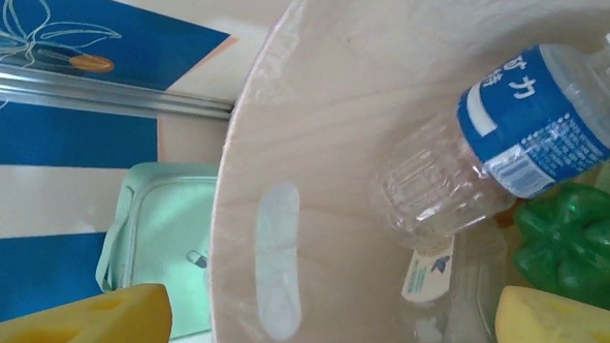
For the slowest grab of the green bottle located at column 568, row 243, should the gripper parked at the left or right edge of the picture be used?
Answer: Left.
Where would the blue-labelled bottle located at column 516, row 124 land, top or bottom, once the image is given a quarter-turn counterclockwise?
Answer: Top.
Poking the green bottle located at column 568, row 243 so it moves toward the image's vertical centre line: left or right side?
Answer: Right.
